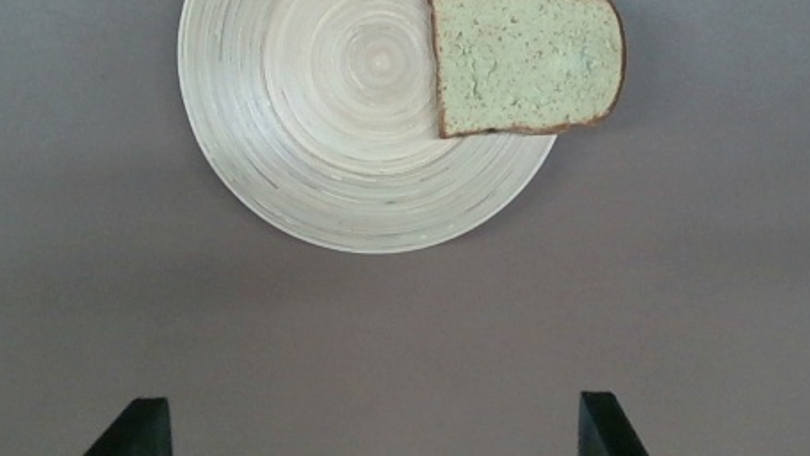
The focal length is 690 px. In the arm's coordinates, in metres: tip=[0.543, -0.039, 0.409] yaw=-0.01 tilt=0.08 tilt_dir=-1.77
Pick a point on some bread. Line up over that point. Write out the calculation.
Bread: at (529, 54)
Going straight down, the gripper lands at: (417, 141)
Gap right in the picture ≈ 0.086 m
Gap up in the picture ≈ 0.070 m
Picture right, in the arm's axes = (cos(yaw), sin(yaw)) = (cos(-0.01), sin(-0.01)) = (1.000, -0.010)
Picture up, in the arm's axes = (-sin(yaw), cos(yaw)) = (0.010, 1.000)
Move = gap right · picture right + gap up · picture up = 0.086 · (1.000, -0.010) + 0.070 · (0.010, 1.000) = (0.087, 0.069) m
New position = tip + move = (0.543, -0.039) + (0.087, 0.069) = (0.630, 0.030) m
Length of the move = √(0.087² + 0.069²) = 0.111 m
Already lined up (within 0.02 m)? 0.111 ≥ 0.02, so no
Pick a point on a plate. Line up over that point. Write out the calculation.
Plate: at (307, 68)
Going straight down, the gripper lands at: (417, 141)
Gap right in the picture ≈ -0.088 m
Gap up in the picture ≈ 0.061 m
Picture right, in the arm's axes = (cos(yaw), sin(yaw)) = (cos(-0.01), sin(-0.01)) = (1.000, -0.010)
Picture up, in the arm's axes = (-sin(yaw), cos(yaw)) = (0.010, 1.000)
Move = gap right · picture right + gap up · picture up = -0.088 · (1.000, -0.010) + 0.061 · (0.010, 1.000) = (-0.087, 0.062) m
New position = tip + move = (0.543, -0.039) + (-0.087, 0.062) = (0.456, 0.023) m
Length of the move = √((-0.087)² + 0.062²) = 0.107 m
Already lined up (within 0.02 m)? 0.107 ≥ 0.02, so no
